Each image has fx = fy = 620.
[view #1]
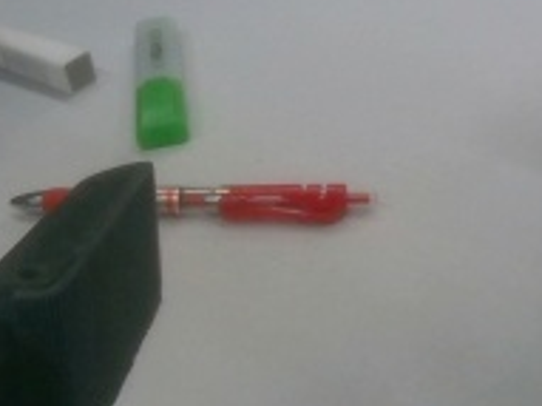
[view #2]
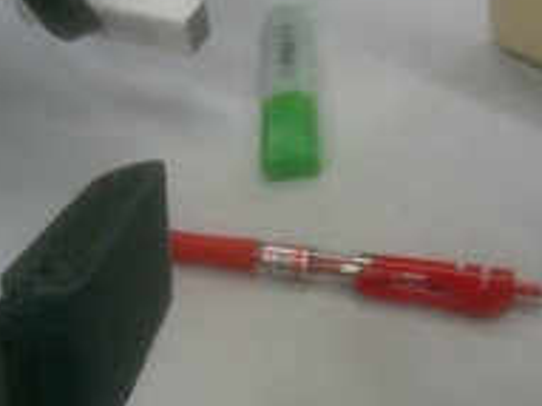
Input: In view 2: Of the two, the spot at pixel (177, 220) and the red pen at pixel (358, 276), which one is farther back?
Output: spot at pixel (177, 220)
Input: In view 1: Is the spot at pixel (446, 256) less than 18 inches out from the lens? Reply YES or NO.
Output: YES
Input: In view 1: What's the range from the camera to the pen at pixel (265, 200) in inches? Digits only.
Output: 9.5
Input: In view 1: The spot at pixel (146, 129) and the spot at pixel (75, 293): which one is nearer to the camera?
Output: spot at pixel (75, 293)
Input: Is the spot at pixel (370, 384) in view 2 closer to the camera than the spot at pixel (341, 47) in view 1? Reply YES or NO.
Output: YES
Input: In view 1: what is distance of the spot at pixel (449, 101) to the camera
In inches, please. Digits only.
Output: 11.5
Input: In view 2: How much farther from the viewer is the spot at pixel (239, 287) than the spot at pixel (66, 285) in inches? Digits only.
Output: 5.9
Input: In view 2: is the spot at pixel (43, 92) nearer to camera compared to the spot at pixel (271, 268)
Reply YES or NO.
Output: NO
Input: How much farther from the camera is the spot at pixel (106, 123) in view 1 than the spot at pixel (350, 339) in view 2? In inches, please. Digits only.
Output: 4.5
